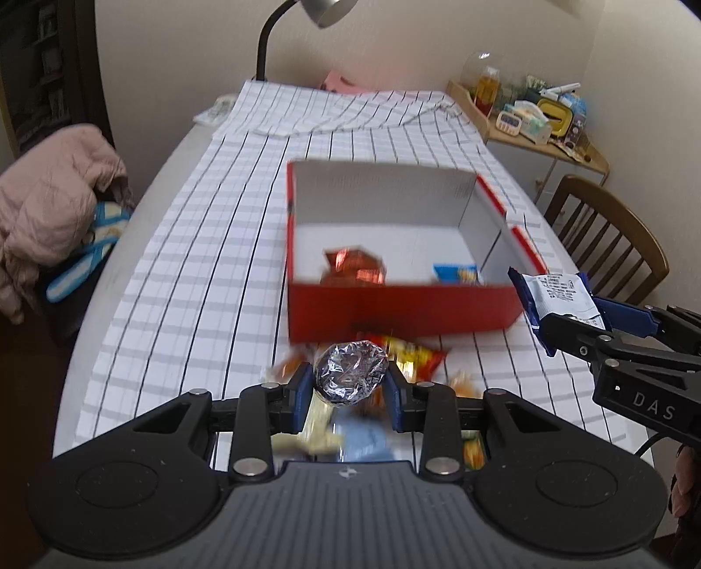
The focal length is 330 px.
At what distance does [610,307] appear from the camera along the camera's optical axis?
0.172 m

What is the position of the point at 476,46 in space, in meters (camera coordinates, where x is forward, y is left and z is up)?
(0.841, -0.449, 0.856)

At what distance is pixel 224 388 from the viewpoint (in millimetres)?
309

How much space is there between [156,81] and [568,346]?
1291mm

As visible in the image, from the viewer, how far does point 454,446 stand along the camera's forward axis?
0.218 feet

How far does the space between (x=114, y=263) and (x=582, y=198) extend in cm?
116.8

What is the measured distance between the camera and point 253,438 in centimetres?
7.0

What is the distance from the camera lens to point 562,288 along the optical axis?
0.191 metres

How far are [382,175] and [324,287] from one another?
23.5 cm

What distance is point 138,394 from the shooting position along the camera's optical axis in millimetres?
285

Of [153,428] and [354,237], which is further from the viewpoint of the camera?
[354,237]

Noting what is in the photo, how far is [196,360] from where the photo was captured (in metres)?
0.323

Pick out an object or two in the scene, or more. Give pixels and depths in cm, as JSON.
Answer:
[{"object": "red box", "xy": [394, 307], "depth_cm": 31.0}, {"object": "foil ball", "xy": [351, 371], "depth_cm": 13.7}]

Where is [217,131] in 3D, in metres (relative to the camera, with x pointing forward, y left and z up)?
(0.671, 0.308, 0.379)

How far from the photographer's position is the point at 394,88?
3.230 ft

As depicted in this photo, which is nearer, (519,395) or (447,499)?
(447,499)

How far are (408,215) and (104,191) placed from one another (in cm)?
98.7

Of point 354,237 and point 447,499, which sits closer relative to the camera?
point 447,499
